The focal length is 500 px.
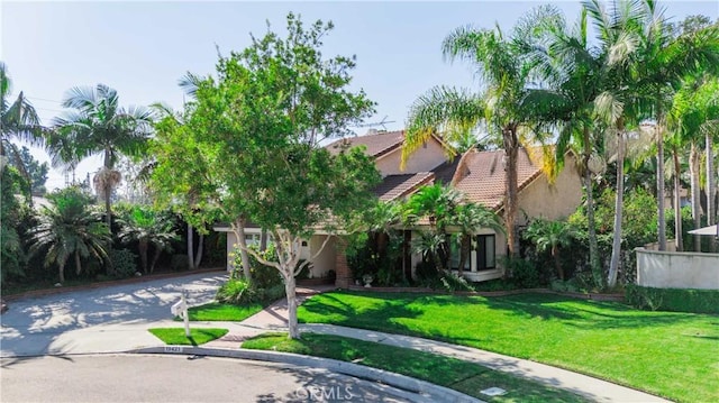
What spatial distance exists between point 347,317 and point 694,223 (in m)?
17.2

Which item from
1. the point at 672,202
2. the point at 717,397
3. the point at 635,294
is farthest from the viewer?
the point at 672,202

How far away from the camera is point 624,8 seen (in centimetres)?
1555

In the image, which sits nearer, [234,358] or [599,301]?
[234,358]

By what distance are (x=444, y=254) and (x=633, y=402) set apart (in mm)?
11516

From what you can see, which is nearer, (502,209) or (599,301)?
(599,301)

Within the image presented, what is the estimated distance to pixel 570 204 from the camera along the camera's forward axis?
2352 cm

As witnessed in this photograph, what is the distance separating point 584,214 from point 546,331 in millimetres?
10282

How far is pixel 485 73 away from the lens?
17094 millimetres

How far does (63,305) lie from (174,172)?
890 cm

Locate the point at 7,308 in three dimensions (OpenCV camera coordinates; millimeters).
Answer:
(-11570, 3506, 16375)

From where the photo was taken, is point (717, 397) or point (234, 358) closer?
point (717, 397)

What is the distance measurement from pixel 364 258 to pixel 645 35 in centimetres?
1176

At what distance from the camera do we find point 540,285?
1811cm

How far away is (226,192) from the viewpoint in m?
11.4

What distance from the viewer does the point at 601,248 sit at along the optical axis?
57.9 feet

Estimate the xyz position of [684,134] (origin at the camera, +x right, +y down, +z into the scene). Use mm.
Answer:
(11234, -2328, 17219)

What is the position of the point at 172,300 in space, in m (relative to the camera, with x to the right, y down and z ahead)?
(-6.67, 3.53, 17.78)

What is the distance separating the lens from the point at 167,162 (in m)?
11.5

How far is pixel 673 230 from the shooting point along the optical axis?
23859 millimetres

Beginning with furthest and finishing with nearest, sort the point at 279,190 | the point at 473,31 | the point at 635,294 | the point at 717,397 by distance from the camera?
the point at 473,31 > the point at 635,294 > the point at 279,190 > the point at 717,397

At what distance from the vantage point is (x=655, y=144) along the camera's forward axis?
62.6ft

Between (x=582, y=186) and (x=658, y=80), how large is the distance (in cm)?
994
